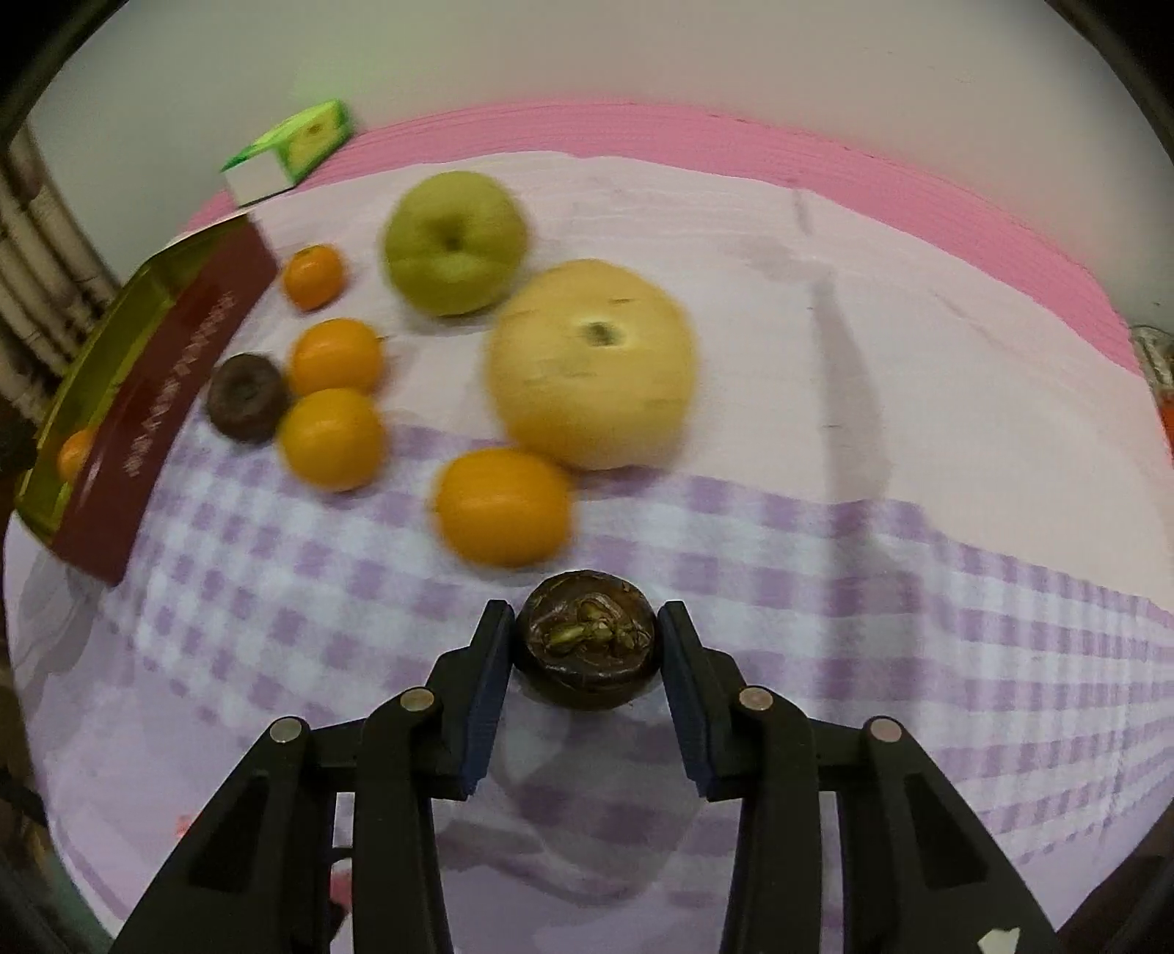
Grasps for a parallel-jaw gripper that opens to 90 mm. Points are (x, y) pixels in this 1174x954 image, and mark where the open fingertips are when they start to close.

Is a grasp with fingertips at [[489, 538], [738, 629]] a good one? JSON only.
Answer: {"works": false, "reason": "finger_hits_object"}

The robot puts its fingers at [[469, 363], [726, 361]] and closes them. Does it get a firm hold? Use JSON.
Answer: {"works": true}

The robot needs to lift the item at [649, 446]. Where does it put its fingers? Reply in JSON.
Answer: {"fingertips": [[463, 397], [706, 477]]}

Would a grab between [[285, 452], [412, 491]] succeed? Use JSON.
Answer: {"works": true}

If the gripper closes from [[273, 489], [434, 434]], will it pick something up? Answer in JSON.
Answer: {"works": true}

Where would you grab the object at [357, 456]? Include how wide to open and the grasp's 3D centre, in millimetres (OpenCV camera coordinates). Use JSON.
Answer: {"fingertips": [[288, 554], [412, 371]], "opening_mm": 84, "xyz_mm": [-85, -15, 148]}

